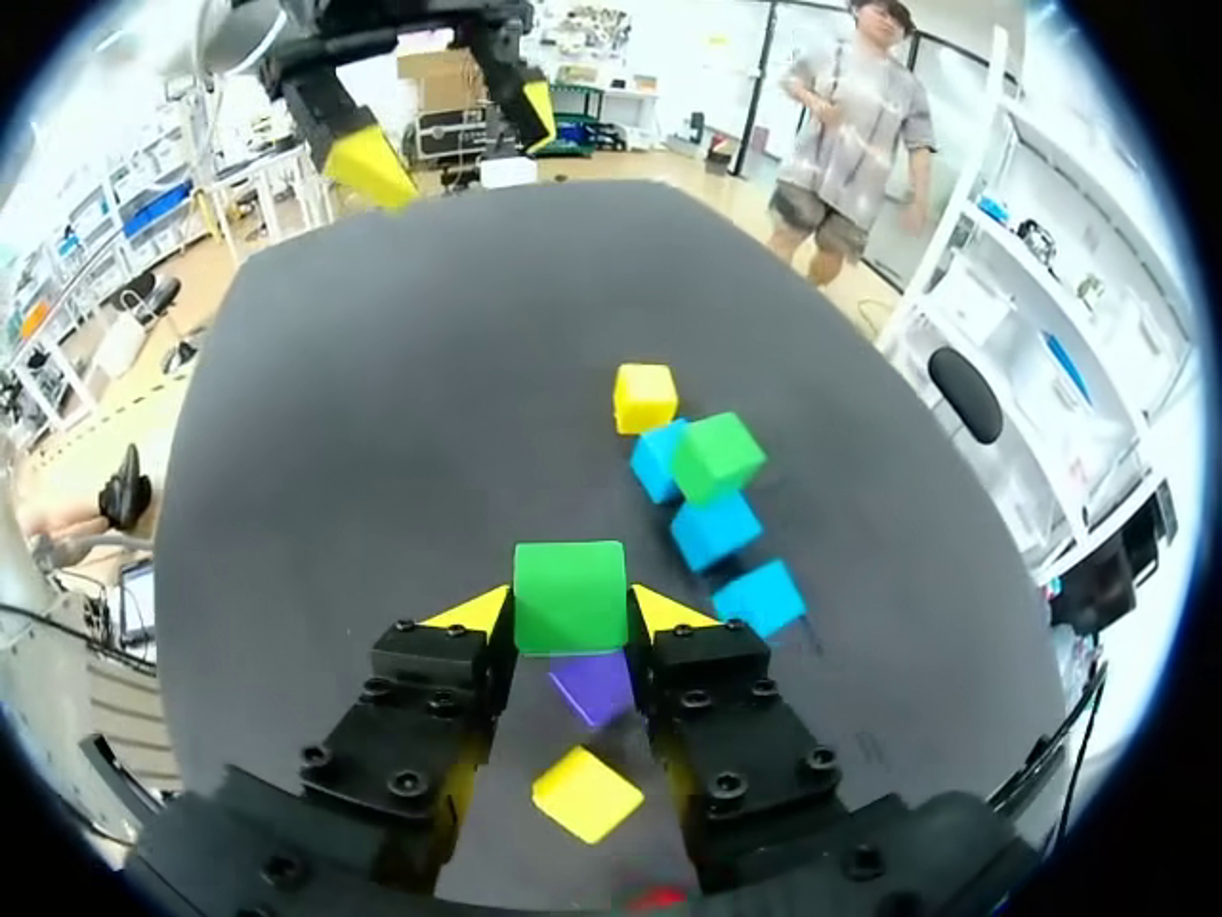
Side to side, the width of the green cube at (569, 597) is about 3 cm.
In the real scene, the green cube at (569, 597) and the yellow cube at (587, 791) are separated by 9 cm, point to point.
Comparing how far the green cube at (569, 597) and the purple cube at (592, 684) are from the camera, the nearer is the green cube.
